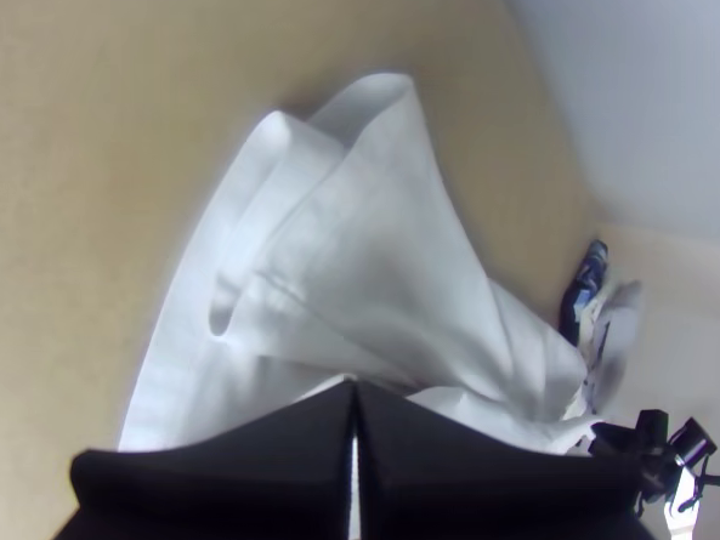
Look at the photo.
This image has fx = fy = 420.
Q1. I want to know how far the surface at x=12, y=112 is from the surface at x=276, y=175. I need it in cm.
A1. They're about 10.3 cm apart.

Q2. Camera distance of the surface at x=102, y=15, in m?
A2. The depth is 0.104 m.

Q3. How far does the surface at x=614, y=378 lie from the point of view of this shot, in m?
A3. Its depth is about 0.593 m.

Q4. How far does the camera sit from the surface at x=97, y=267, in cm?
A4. About 12.4 cm.

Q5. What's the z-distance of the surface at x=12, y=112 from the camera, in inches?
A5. I'd say 3.6 in.

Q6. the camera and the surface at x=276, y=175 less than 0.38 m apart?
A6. Yes

